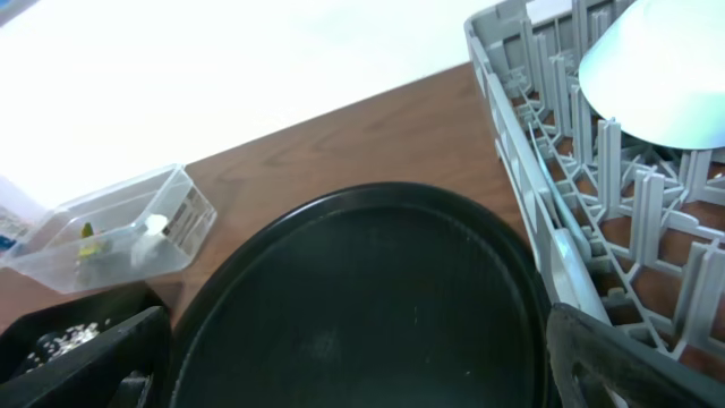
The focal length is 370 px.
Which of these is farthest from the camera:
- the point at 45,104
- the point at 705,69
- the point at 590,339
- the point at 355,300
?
the point at 45,104

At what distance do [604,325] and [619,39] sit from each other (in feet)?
0.786

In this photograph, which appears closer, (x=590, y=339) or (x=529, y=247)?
(x=590, y=339)

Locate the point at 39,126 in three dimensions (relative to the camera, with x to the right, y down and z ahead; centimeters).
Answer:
(-67.1, -15.9, 76.3)

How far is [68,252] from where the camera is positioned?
19.13 inches

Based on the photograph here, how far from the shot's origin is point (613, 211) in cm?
28.2

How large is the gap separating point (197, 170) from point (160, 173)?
20.2 centimetres

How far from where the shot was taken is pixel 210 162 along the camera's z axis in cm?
73.6

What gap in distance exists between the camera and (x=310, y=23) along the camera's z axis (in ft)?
1.844

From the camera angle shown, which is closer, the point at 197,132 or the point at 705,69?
the point at 705,69

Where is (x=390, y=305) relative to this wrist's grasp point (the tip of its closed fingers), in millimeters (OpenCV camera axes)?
(27, 54, 223)

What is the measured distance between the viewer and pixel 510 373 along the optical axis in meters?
0.241

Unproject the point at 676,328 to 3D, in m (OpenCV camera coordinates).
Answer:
(0.178, 0.071, 0.204)

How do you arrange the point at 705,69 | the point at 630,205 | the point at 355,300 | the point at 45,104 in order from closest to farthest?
the point at 705,69 → the point at 630,205 → the point at 355,300 → the point at 45,104

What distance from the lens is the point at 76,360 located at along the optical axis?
2.52 inches

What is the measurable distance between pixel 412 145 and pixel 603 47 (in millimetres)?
251

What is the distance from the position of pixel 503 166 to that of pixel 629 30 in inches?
6.67

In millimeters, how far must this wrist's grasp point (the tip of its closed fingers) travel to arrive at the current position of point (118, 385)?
53

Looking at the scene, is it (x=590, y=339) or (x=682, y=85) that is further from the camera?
(x=682, y=85)

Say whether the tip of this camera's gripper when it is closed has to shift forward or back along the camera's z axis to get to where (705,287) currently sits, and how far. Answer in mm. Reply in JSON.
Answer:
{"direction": "forward", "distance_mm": 75}

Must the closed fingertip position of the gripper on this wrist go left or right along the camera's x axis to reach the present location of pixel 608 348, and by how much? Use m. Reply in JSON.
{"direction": "right", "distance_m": 0.049}

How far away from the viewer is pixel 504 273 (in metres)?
0.292

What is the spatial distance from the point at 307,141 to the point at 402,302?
381 millimetres

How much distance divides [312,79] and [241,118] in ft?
0.543

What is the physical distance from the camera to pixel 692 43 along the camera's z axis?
21.8 cm

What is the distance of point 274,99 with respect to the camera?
0.659 meters

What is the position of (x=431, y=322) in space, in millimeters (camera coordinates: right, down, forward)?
(57, 95, 290)
